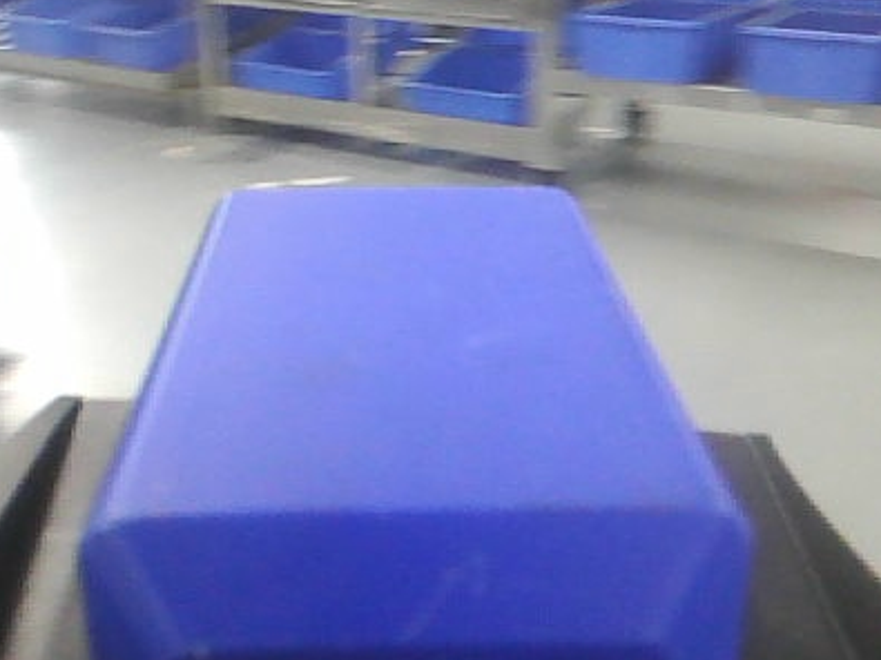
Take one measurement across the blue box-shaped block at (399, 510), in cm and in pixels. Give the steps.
Physical size ~ 4.4 cm
Opposite edges: (97, 508), (739, 514)
Size in the image = sqrt((739 - 97)**2 + (514 - 508)**2) = 642 px
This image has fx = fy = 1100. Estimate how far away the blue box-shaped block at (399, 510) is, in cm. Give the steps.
Distance = focal length * physical size / size in the image = 1100 * 4.4 / 642 = 7.5 cm
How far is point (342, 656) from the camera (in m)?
0.072
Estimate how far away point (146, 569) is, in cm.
7.4
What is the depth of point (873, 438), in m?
2.028
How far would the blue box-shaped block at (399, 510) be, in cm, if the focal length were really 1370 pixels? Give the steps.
Distance = focal length * physical size / size in the image = 1370 * 4.4 / 642 = 9.4 cm
